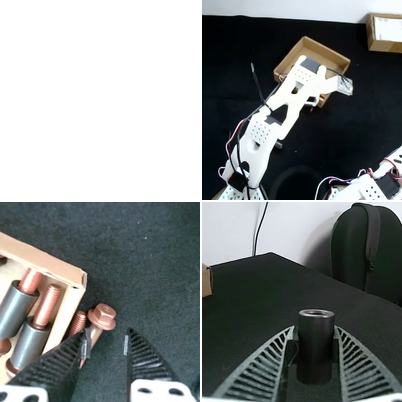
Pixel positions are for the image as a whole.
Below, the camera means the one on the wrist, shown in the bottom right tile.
Prompt: Report the depth value at the dark sleeve at 314,354. Answer in centimeters.
Response: 13.1 centimeters

Prompt: camera to the spot at 377,230 longer than camera to the spot at 269,323? True or false?
Response: true

Prompt: how far away is the spot at 368,250 from the camera in this shot
Answer in centimeters.
Response: 85.2 centimeters

Prompt: Q: distance between the black chair at 370,249 and the dark sleeve at 314,354, in centimeters?
Response: 80.3 centimeters

